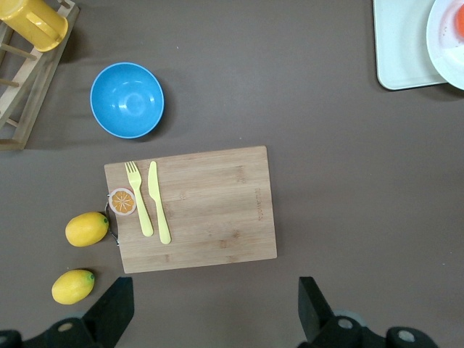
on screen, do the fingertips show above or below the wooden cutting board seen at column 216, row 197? below
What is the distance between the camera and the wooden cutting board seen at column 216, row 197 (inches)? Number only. 22.8
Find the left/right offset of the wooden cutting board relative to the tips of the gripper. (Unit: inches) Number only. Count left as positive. 1.1
